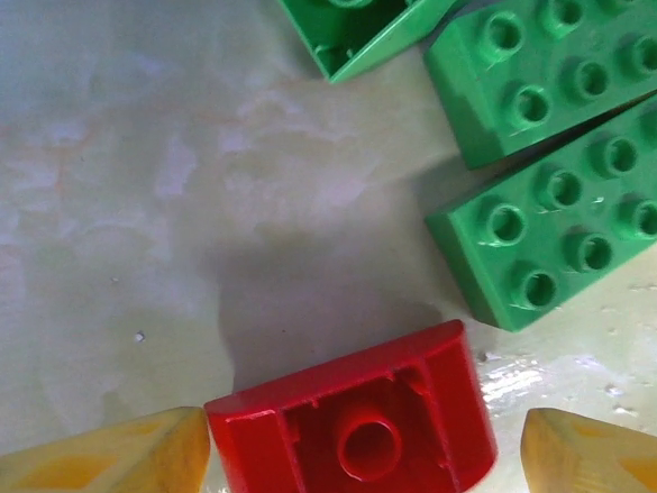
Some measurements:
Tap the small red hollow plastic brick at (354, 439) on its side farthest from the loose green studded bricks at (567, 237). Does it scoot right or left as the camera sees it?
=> right
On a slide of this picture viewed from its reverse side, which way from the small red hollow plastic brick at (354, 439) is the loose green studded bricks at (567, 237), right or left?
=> left
